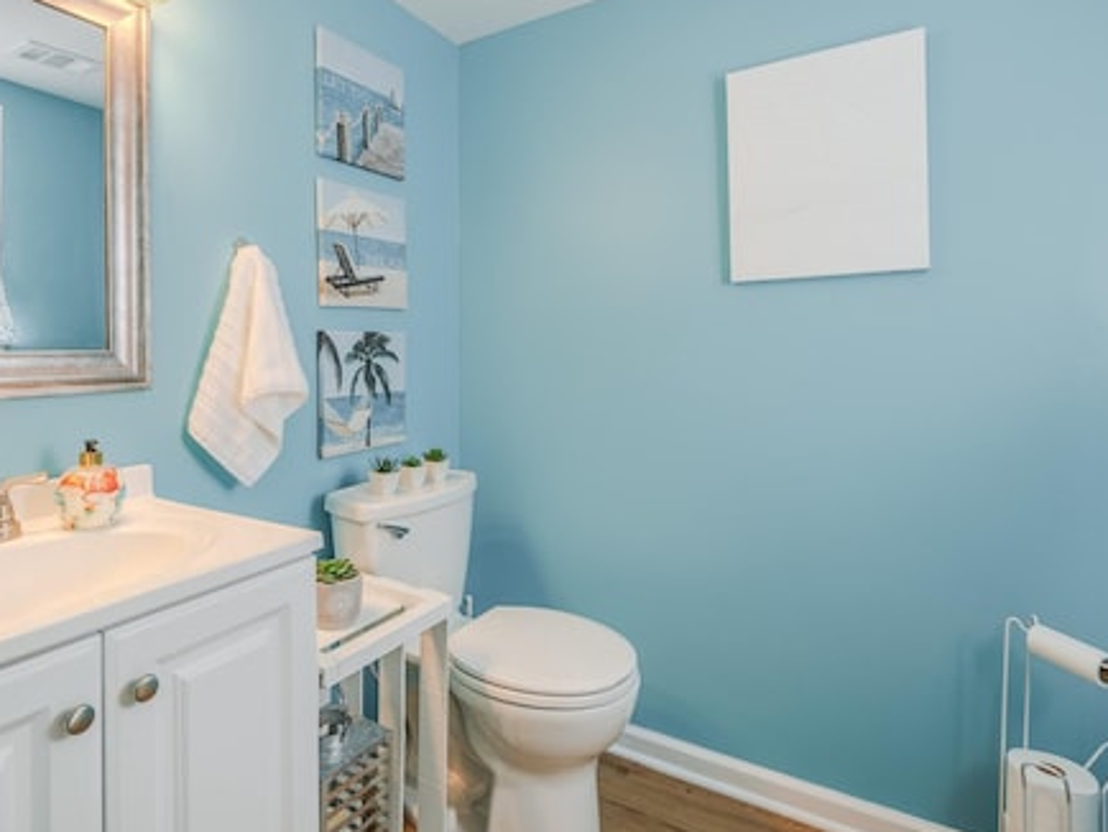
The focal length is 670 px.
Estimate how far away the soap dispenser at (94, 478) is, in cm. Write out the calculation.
Endpoints: (90, 439), (90, 529)
Physical span ~ 15.2 cm
Apparent span = 529 - 439 = 90 px
Distance from the camera = focal length * physical span / apparent span = 670 * 15.2 / 90 = 113.2 cm
